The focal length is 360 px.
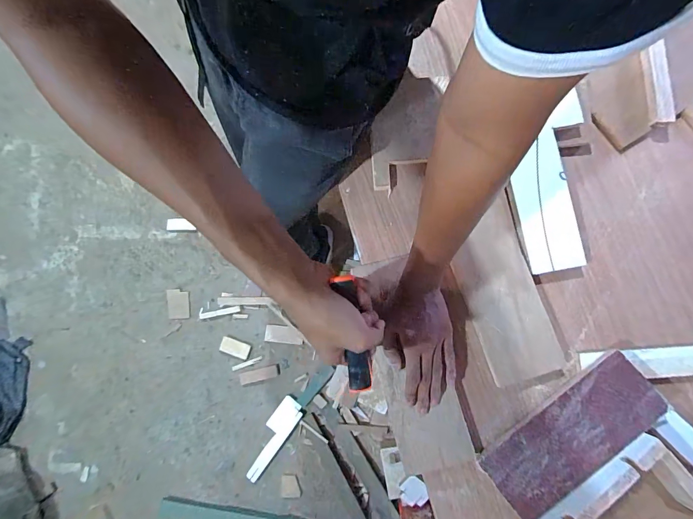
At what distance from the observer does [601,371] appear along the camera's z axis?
475 millimetres

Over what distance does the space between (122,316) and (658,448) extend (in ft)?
4.635

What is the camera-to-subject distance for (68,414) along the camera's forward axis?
3.943 feet

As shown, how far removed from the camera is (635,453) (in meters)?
0.440

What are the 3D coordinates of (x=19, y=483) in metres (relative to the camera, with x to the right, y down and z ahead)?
(-0.998, 0.684, 1.093)

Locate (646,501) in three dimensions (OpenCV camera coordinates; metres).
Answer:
(0.398, 0.320, 0.473)

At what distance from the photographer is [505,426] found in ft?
1.594

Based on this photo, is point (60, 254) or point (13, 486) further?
point (60, 254)

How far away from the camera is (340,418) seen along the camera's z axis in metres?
1.168

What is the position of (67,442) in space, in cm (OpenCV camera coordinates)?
(-91.8, 60.1, 117.4)

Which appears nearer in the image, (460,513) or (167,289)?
(460,513)

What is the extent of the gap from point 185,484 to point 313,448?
42.3 centimetres

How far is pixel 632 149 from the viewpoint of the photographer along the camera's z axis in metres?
0.553

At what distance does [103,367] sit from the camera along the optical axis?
123.2 cm

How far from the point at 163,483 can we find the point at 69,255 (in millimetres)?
855

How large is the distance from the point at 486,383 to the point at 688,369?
0.912 ft

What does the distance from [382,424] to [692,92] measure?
1.082 meters

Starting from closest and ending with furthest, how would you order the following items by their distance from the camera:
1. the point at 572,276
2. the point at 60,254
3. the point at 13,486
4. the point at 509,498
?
1. the point at 509,498
2. the point at 572,276
3. the point at 13,486
4. the point at 60,254

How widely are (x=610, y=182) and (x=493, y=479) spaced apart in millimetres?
467

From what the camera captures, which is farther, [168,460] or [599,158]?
[168,460]

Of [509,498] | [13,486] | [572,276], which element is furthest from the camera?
[13,486]

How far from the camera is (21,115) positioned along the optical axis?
4.751 feet

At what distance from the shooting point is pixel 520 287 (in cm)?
51.0
